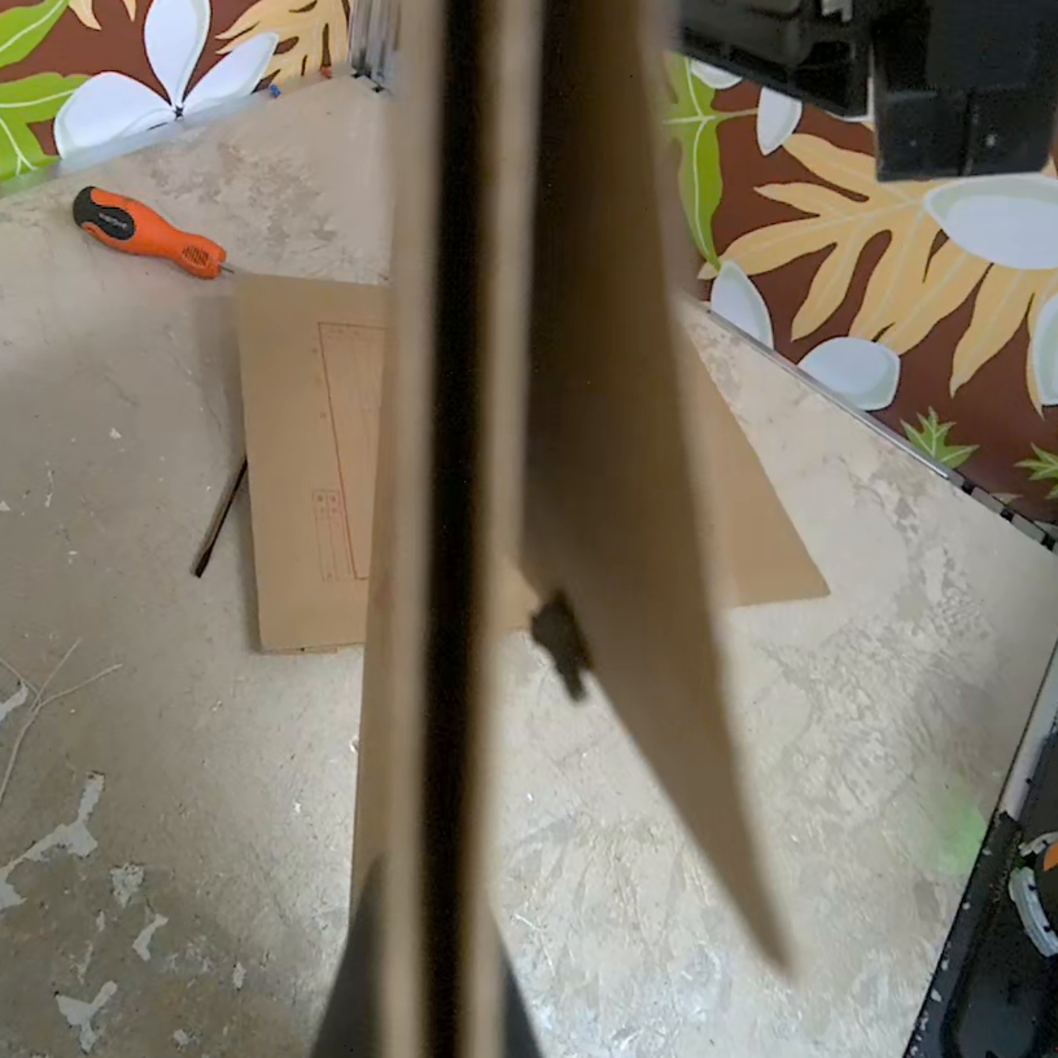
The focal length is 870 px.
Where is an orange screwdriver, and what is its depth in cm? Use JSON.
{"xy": [123, 222], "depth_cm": 59.5}
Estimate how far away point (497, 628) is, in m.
0.067
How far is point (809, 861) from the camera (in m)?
0.419
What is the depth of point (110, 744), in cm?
39.4
